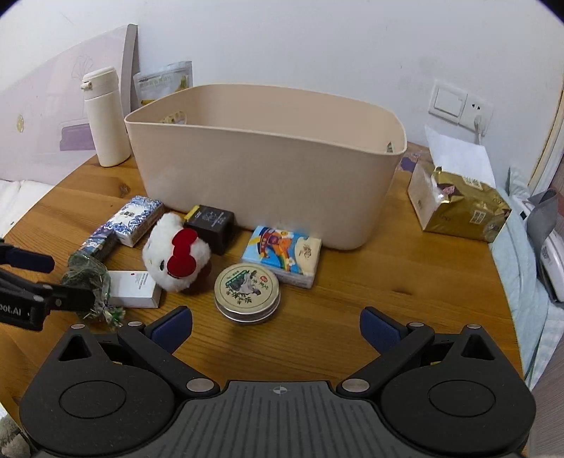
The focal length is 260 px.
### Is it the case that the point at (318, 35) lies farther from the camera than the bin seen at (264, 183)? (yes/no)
Yes

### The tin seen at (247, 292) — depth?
Roughly 204 millimeters

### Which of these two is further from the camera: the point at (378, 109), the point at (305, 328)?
The point at (378, 109)

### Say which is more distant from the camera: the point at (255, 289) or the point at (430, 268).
The point at (430, 268)

